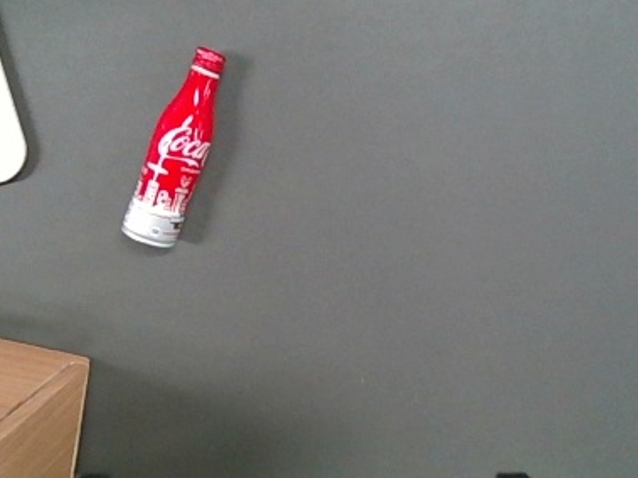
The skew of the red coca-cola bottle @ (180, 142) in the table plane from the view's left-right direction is 70°.
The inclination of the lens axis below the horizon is 81°.
